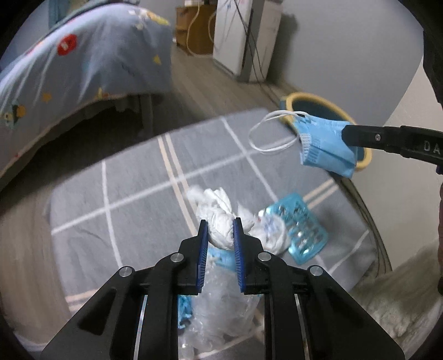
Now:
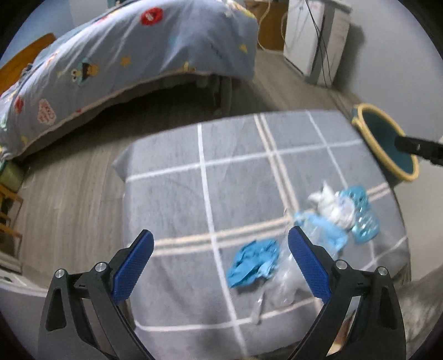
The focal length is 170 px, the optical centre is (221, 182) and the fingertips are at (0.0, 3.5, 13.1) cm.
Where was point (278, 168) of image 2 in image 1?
[184, 196]
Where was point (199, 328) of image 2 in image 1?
out of view
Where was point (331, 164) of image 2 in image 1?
[252, 176]
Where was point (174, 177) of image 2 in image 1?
[85, 226]
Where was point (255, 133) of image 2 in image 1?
[159, 159]
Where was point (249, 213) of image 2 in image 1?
[157, 256]
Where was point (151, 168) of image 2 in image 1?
[66, 218]
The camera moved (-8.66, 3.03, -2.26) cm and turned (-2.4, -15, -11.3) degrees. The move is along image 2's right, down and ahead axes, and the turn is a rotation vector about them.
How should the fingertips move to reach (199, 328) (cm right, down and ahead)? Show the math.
Same point in image 1: out of view, so can't triangulate
Estimated depth ≈ 16.1 cm
Right of the camera ≈ -2.9 cm
Down from the camera ≈ 19.1 cm
From the fingertips = (right, down, depth) − fingertips = (-2.9, 19.1, 16.1) − (0.0, 3.5, 13.1) = (-2.9, 15.6, 3.0) cm
Between the fingers? no
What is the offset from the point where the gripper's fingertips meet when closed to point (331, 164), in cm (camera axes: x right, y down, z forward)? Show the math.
Same point in image 1: (252, 176)
Lens distortion: too large to triangulate
Estimated depth ≈ 27.3 cm
Right of the camera ≈ 20.8 cm
Down from the camera ≈ -3.5 cm
From the fingertips = (right, down, depth) − fingertips = (20.8, -3.5, 27.3) − (0.0, 3.5, 13.1) = (20.8, -7.0, 14.2) cm
Between the fingers? no
